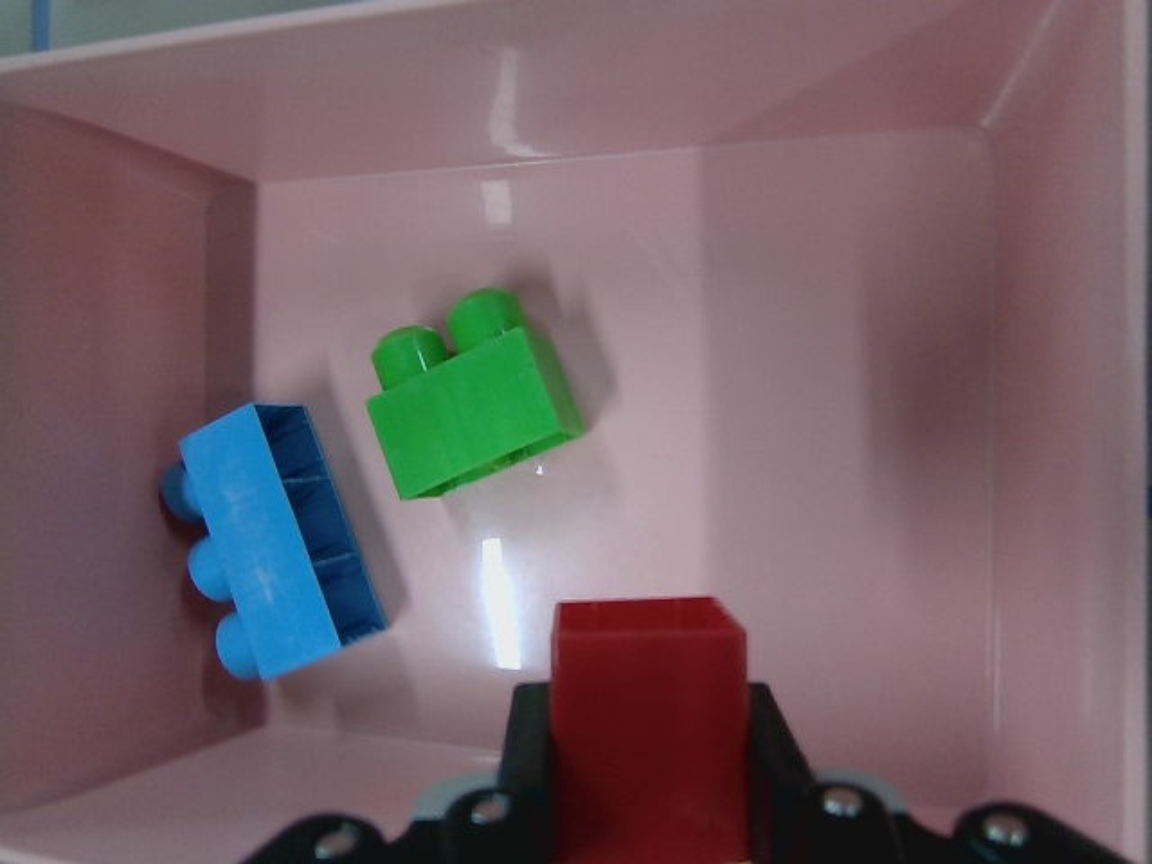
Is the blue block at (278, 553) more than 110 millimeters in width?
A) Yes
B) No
B
